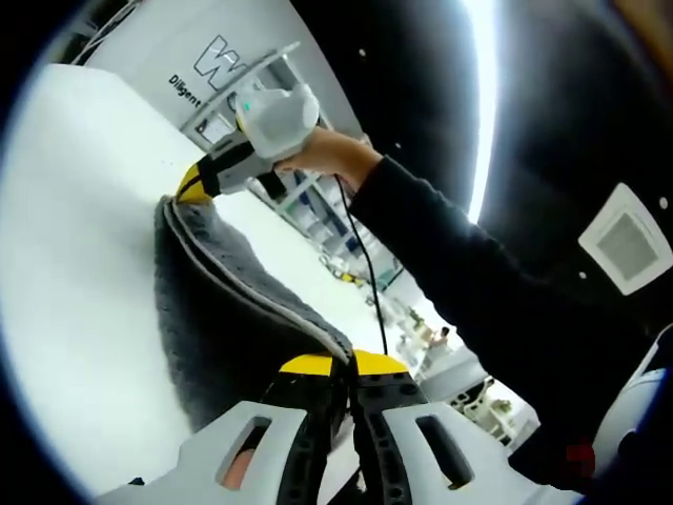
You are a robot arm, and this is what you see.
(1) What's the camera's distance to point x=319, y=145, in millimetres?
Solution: Roughly 241mm.
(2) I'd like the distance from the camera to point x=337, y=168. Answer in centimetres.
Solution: Roughly 26.4cm.
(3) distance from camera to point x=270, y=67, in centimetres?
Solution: Roughly 178.7cm.
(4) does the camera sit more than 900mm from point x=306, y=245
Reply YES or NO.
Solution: YES.
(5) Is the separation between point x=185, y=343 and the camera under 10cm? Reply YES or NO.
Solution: NO.
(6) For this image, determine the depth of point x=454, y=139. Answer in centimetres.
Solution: Roughly 237.3cm.
